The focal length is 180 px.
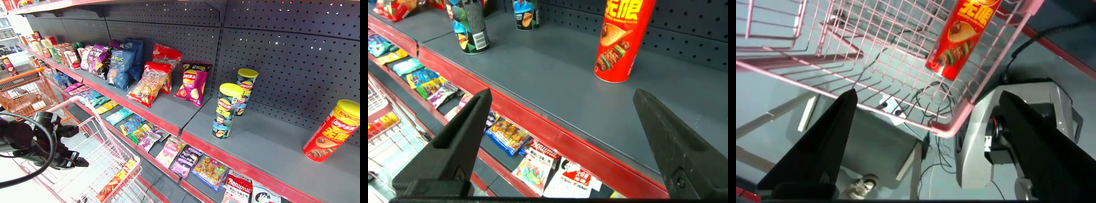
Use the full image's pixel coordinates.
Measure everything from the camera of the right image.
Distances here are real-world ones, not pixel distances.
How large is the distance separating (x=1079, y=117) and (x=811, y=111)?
4.875 feet

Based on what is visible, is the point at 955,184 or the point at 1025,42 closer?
the point at 1025,42

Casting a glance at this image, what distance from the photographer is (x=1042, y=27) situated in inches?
31.64

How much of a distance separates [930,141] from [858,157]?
53.5 cm

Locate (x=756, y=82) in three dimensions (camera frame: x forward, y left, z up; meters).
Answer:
(1.144, 1.001, 0.129)

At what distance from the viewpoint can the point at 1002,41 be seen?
0.926 meters

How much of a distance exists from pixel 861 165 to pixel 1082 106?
4.760 feet

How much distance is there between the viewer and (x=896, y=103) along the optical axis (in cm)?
110.5

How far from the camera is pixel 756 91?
1.170 metres

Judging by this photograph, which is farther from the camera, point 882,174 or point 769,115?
point 882,174

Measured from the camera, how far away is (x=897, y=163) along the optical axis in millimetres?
1315

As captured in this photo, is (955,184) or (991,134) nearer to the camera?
(991,134)

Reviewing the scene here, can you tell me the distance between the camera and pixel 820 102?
3.830ft

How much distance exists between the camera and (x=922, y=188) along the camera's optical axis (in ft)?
4.508

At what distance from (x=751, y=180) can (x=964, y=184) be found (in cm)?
173.5

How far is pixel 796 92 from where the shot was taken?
3.792ft

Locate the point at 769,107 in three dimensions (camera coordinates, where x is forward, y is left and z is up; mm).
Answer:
(1212, 971, -23)
